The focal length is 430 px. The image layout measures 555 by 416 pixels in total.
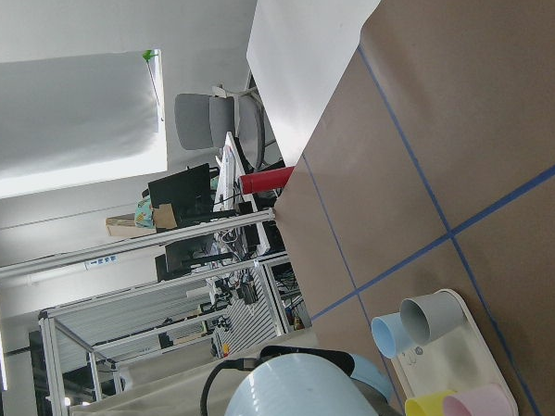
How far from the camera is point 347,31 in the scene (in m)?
1.030

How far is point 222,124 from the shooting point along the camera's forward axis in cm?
314.1

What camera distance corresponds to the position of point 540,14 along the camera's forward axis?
1.551 feet

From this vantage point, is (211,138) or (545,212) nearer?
(545,212)

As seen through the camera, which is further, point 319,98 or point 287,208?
point 287,208

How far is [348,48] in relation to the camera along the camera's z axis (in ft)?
3.414

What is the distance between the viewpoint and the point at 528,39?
49.3cm

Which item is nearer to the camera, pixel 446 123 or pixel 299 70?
pixel 446 123

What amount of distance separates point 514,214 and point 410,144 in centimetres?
22.6

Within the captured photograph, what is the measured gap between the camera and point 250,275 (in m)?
2.193

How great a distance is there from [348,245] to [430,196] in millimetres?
346

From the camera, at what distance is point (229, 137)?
7.812 feet

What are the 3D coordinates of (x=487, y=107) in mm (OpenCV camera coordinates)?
(282, -134, 569)

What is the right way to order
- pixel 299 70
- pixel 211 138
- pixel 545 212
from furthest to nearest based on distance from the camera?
pixel 211 138 → pixel 299 70 → pixel 545 212

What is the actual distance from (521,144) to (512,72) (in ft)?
0.291

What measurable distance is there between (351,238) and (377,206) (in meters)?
0.163

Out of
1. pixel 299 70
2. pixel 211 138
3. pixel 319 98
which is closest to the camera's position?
pixel 319 98

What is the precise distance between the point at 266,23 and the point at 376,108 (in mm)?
856

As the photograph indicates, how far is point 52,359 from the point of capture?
1.756m

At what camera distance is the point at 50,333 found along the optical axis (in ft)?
5.949

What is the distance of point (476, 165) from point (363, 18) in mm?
516

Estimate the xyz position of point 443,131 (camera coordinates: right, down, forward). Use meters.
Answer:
(0.256, -0.119, 0.657)

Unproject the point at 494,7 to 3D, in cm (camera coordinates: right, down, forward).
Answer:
(27.0, -25.0, 52.6)
